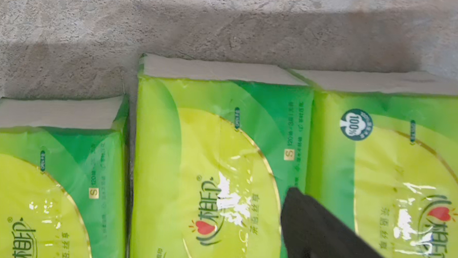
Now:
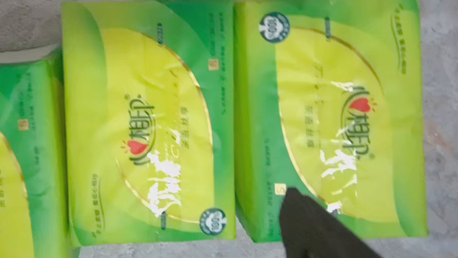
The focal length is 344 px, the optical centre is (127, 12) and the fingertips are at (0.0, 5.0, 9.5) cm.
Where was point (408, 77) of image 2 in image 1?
out of view
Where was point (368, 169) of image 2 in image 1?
out of view
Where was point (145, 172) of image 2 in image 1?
[210, 252]
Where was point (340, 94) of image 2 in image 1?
[420, 200]
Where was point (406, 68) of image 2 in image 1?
out of view
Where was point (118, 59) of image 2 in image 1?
[193, 139]
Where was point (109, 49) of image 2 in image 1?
[185, 128]
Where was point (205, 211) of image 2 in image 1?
out of view
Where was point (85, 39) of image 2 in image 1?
[161, 116]
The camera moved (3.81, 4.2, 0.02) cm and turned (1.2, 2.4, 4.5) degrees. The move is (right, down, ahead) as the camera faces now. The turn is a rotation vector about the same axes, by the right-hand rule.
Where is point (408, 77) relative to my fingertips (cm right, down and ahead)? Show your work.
In image 1: out of view, so can't triangulate
Depth by eye ≈ 18.1 cm
Right of the camera ≈ 14.9 cm
Down from the camera ≈ 3.2 cm
Offset = (right, down, depth) - fingertips = (14.9, 3.2, 18.1) - (0.0, 5.0, 9.5) = (14.9, -1.8, 8.6) cm
Between the fingers? no
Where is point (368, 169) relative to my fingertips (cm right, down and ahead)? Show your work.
In image 1: out of view, so can't triangulate
Depth by eye ≈ 18.2 cm
Right of the camera ≈ 12.9 cm
Down from the camera ≈ 7.7 cm
Offset = (right, down, depth) - fingertips = (12.9, 7.7, 18.2) - (0.0, 5.0, 9.5) = (12.9, 2.7, 8.7) cm
Between the fingers? no
